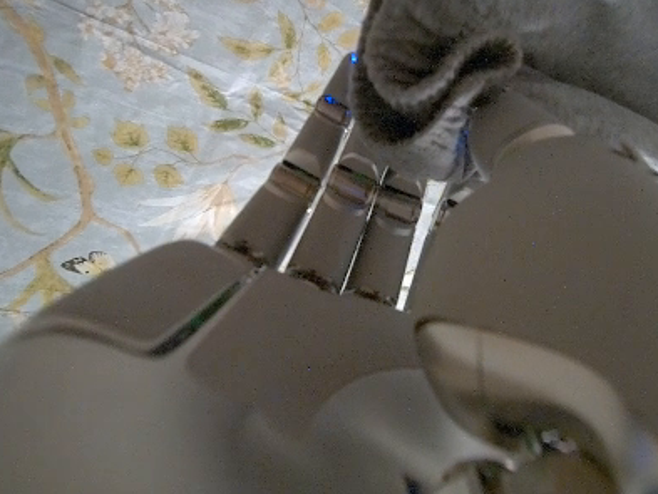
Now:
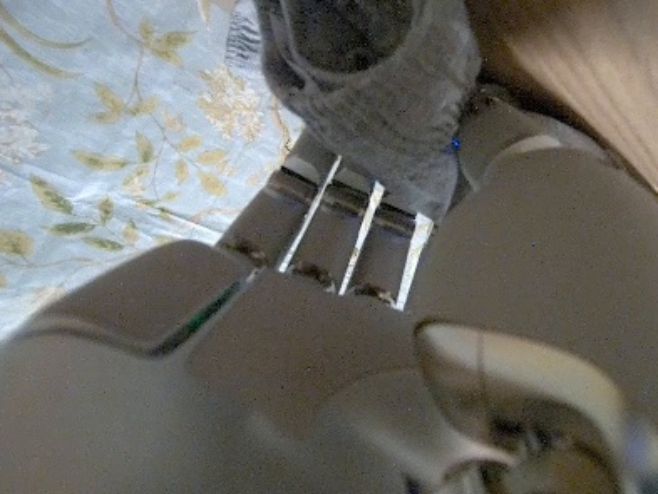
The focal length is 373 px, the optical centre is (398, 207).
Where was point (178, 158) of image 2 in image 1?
[319, 41]
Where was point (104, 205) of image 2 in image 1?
[254, 99]
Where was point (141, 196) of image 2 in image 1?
[287, 88]
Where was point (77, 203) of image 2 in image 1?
[231, 97]
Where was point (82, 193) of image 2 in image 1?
[234, 86]
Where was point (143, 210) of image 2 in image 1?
[289, 103]
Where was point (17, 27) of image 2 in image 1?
out of view
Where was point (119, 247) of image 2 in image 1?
[271, 143]
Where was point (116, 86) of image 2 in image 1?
out of view
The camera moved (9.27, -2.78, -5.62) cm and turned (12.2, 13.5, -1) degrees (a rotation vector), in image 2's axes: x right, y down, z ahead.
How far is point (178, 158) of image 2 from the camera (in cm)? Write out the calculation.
Match in image 1: (319, 41)
Lens distortion: small, but non-square pixels can throw off triangulation
Estimated depth ≈ 47.3 cm
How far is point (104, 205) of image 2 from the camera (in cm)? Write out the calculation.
Match in image 1: (254, 99)
Lens distortion: small, but non-square pixels can throw off triangulation
Estimated depth ≈ 44.8 cm
